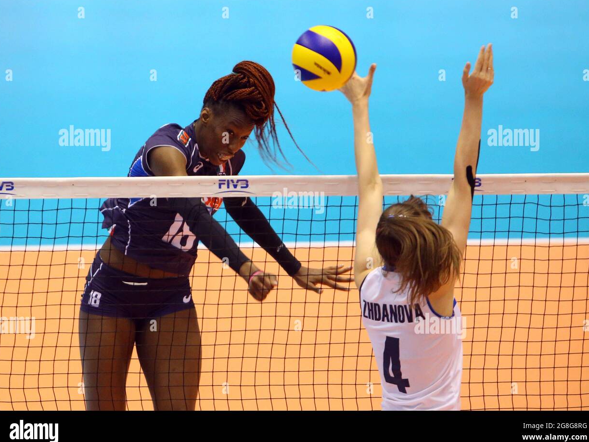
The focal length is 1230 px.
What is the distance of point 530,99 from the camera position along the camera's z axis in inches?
689

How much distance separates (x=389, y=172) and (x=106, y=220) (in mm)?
11019

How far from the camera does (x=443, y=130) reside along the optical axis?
1728 cm

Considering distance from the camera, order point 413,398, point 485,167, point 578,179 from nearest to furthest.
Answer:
point 413,398 → point 578,179 → point 485,167

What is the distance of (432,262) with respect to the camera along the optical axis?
151 inches

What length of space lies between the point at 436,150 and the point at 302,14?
2839mm

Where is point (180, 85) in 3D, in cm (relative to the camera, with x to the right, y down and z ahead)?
(-166, -198, 1788)

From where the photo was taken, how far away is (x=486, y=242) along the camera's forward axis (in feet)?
50.2

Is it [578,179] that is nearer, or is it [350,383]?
[578,179]

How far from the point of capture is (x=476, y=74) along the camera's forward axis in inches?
176

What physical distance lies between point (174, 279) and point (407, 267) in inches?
78.4

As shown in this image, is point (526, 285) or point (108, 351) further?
point (526, 285)

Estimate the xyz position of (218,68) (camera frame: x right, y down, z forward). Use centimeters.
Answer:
(-111, -222, 1780)

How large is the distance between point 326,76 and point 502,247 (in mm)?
9307

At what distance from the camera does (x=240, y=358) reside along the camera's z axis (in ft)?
33.0

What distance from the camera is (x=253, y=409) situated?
821cm

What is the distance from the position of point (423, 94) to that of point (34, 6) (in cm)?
585

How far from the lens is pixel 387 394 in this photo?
4.29 m

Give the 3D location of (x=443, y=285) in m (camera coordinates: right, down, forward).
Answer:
(0.48, 0.21, 3.96)

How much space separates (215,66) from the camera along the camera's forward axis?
17.8 m

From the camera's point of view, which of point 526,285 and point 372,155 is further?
point 526,285

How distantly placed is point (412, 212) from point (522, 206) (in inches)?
498
